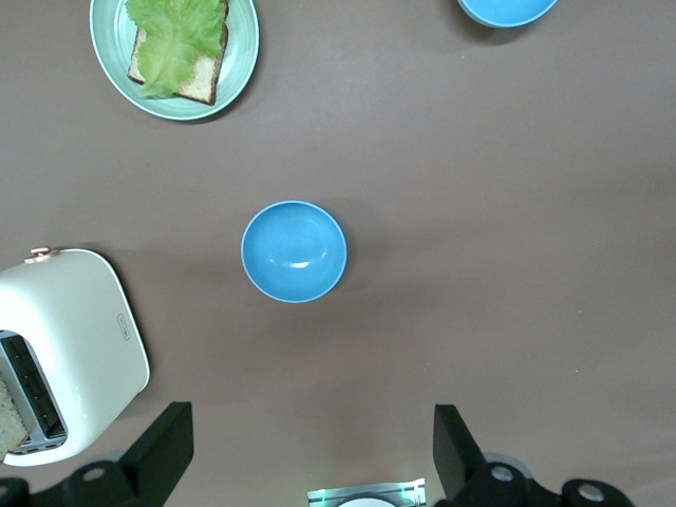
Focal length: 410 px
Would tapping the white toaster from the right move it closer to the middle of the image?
no
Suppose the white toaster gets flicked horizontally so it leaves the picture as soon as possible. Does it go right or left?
left
